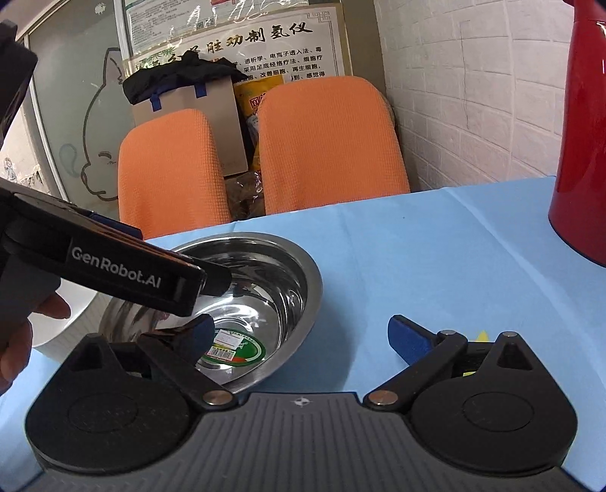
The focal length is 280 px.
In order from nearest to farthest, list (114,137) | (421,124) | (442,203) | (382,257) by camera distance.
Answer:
(382,257)
(442,203)
(421,124)
(114,137)

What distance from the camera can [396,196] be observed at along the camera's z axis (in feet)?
1.03

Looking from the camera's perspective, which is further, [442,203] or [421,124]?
[421,124]

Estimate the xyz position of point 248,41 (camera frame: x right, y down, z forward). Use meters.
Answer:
(-0.216, -0.816, 0.893)

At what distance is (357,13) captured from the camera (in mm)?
821

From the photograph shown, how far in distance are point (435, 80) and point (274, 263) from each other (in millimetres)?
717

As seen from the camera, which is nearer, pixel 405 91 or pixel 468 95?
pixel 468 95

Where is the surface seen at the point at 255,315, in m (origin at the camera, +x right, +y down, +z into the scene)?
(-0.032, 0.047, 0.189)

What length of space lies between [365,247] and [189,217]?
596mm

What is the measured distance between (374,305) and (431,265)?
64mm

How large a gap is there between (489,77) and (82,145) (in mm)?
1685

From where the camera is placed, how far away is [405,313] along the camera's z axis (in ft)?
0.58

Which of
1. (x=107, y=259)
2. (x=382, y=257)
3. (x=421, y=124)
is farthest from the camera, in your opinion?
(x=421, y=124)

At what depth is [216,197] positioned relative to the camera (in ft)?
2.24

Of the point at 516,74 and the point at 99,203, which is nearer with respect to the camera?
the point at 516,74

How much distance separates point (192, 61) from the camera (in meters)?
0.85

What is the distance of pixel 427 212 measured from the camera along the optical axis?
0.909ft

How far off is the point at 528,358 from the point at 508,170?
518mm

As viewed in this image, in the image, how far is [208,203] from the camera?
0.68 m

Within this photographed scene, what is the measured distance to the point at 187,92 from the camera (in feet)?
2.75

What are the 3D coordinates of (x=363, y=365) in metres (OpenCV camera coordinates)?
(0.035, 0.068, 0.152)

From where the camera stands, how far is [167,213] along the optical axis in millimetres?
725

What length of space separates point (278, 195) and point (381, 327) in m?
0.59
